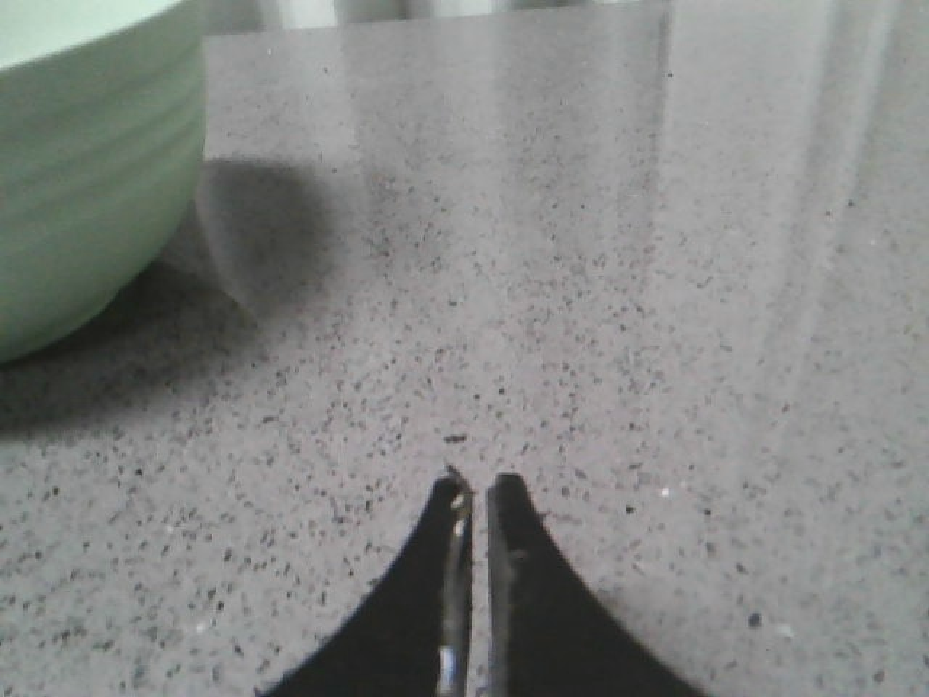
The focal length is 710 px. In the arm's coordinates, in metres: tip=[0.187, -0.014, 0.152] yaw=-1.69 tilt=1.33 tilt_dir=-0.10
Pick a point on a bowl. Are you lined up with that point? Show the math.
Bowl: at (102, 76)
Where the gripper would land, going straight down: (496, 665)
Offset right in the picture ≈ -0.084 m
Offset up in the picture ≈ 0.107 m
Picture right, in the arm's axes = (cos(yaw), sin(yaw)) = (cos(-1.69), sin(-1.69)) = (-0.119, -0.993)
Picture up, in the arm's axes = (-sin(yaw), cos(yaw)) = (0.993, -0.119)
Move = offset right × picture right + offset up × picture up = -0.084 × (-0.119, -0.993) + 0.107 × (0.993, -0.119) = (0.116, 0.071) m
New position = tip + move = (0.187, -0.014) + (0.116, 0.071) = (0.303, 0.057) m
Distance to move = √(0.116² + 0.071²) = 0.136 m
Lined up (within 0.02 m)? 0.136 ≥ 0.02, so no
